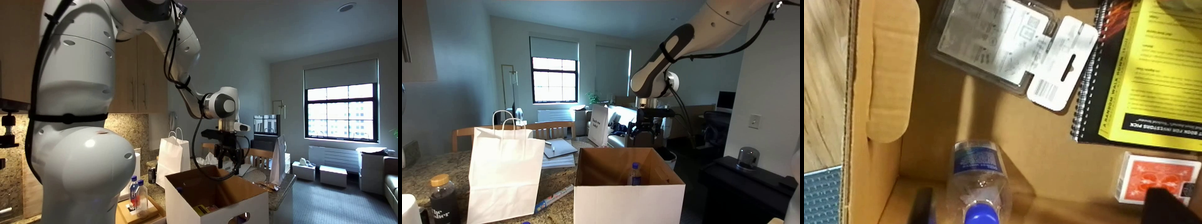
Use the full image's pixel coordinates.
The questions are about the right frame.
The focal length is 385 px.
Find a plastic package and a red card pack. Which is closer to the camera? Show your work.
Plastic package: pixel (993, 33), depth ≈ 42.7 cm
Red card pack: pixel (1161, 178), depth ≈ 49.2 cm
Compare the depths: 42.7 < 49.2
Closer: plastic package
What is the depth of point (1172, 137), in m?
0.450
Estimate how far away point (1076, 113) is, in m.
0.476
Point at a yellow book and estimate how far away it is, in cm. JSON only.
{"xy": [1187, 81], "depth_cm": 43.0}
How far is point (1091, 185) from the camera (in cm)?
51.3
